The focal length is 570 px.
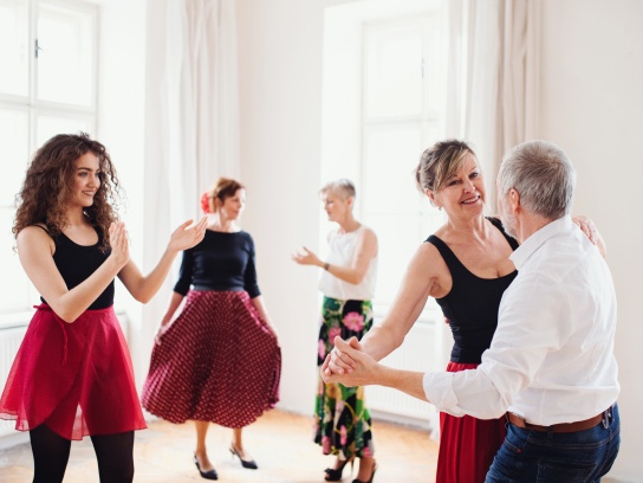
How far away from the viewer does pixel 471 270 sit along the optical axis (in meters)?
1.83

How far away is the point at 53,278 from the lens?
206 centimetres

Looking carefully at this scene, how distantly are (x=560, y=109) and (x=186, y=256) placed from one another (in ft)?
7.96

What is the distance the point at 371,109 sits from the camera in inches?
188

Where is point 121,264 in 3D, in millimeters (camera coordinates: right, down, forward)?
(-725, 83, 2069)

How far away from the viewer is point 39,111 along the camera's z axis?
4214 mm

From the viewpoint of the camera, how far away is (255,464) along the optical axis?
352 cm

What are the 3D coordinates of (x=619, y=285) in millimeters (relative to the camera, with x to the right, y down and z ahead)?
(1719, 255, 3306)

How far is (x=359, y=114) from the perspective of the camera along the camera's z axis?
4.81m

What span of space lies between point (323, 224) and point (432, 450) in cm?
183

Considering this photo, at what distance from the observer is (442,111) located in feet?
12.5

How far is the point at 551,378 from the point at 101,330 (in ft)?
5.30

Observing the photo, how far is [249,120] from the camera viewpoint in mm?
4833

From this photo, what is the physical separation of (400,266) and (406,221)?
37 centimetres

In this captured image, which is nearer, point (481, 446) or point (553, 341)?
point (553, 341)

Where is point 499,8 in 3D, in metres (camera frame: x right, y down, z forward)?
(1.09, -1.42, 3.51)

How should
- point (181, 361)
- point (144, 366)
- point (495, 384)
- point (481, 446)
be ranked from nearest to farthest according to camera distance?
point (495, 384) < point (481, 446) < point (181, 361) < point (144, 366)

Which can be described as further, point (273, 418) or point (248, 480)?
point (273, 418)

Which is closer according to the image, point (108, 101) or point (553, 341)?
point (553, 341)

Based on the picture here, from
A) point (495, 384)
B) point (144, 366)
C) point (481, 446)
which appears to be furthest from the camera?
point (144, 366)

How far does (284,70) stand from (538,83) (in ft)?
6.66

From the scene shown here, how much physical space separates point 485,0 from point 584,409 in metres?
2.91

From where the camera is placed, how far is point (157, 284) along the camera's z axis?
92.4 inches
